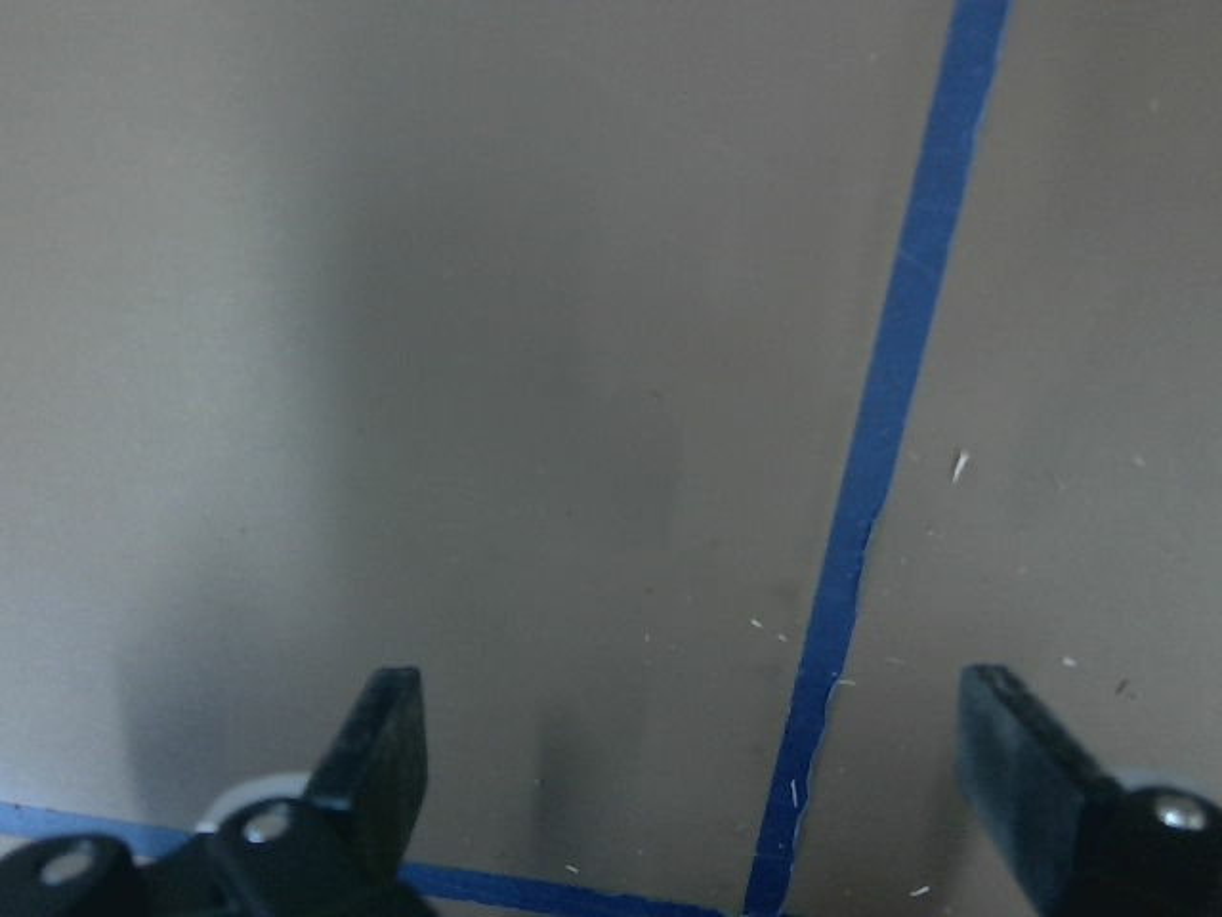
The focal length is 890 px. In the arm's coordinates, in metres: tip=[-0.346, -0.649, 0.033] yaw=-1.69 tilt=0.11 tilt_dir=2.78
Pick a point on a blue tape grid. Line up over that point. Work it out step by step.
Blue tape grid: at (969, 62)
Where the gripper would land: (687, 583)
Error right in the picture ≈ 0.050 m
Error up in the picture ≈ 0.103 m
Picture right, in the arm's axes = (cos(yaw), sin(yaw)) = (cos(-1.69), sin(-1.69)) = (-0.119, -0.993)
Picture up, in the arm's axes = (-sin(yaw), cos(yaw)) = (0.993, -0.119)
Move = error right × picture right + error up × picture up = 0.050 × (-0.119, -0.993) + 0.103 × (0.993, -0.119) = (0.096, -0.062) m
Target = tip + move = (-0.346, -0.649) + (0.096, -0.062) = (-0.250, -0.711) m
Length of the move = √(0.096² + (-0.062)²) = 0.114 m
Lined up already (within 0.02 m)? 0.114 ≥ 0.02, so no
